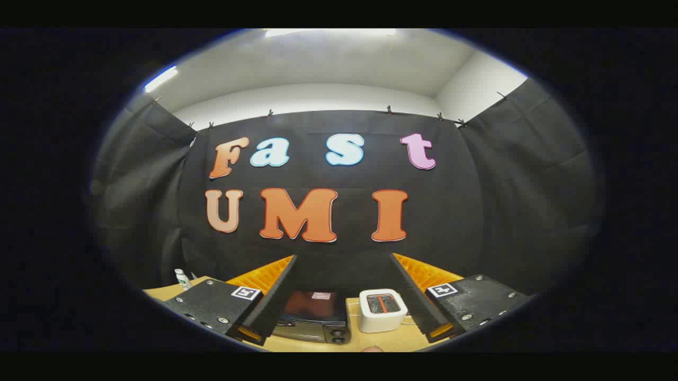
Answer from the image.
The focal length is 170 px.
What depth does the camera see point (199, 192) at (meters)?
0.775 meters.
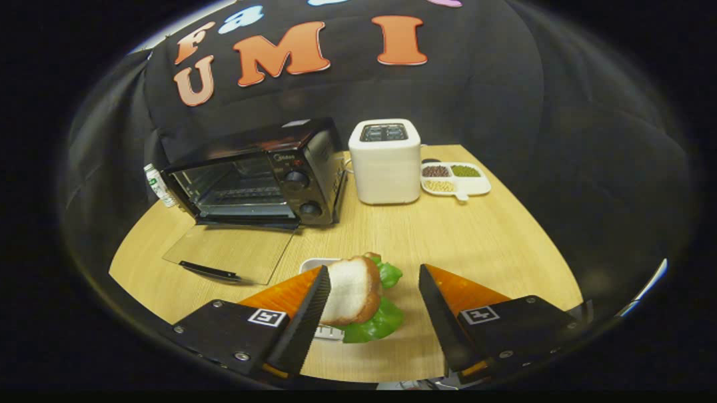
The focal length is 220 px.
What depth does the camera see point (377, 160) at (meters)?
0.354 meters.
